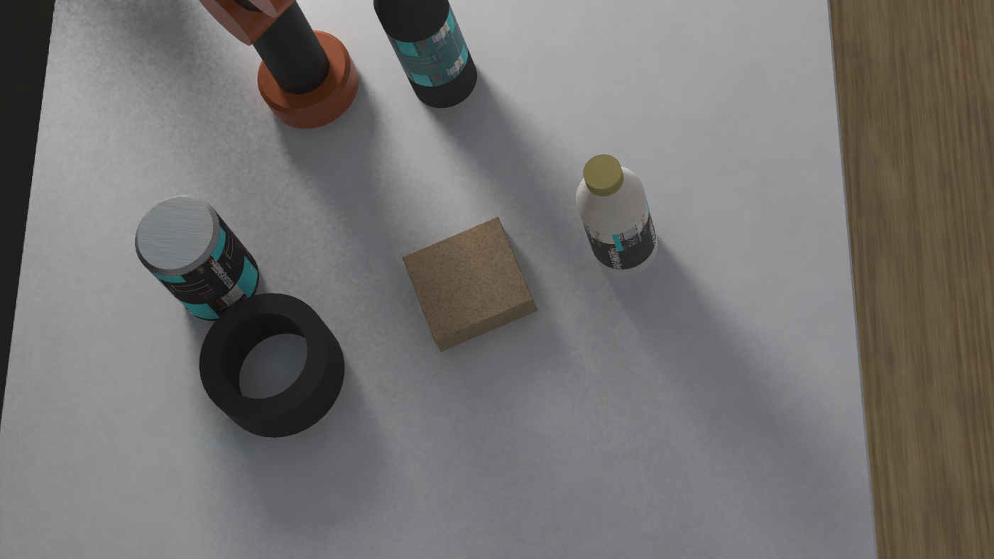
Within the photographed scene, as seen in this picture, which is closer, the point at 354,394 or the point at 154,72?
the point at 354,394

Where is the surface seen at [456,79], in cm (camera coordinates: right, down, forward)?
(-3.6, -17.6, 146.9)

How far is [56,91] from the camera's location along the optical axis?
1.59 metres

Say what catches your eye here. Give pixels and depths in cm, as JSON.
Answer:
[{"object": "bottle", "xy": [616, 217], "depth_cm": 130.7}, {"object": "can", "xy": [196, 256], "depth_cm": 136.4}]

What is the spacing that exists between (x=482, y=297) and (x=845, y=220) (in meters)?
0.31

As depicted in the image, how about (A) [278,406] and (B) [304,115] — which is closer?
(A) [278,406]

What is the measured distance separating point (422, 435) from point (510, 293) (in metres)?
0.14

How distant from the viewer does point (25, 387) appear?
4.836 feet

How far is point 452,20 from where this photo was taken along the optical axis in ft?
4.65

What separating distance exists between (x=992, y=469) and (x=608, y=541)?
988 millimetres

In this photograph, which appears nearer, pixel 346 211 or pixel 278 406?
pixel 278 406

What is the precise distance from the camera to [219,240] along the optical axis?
1.37 m

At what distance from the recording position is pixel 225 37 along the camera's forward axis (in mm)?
1580

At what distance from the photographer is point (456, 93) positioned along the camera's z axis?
1.49m

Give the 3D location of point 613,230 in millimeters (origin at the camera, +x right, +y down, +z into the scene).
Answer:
(92, -39, 1320)

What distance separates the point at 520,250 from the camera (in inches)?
56.36

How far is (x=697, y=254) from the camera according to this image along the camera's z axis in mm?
1398

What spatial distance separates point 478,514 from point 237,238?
0.32 metres
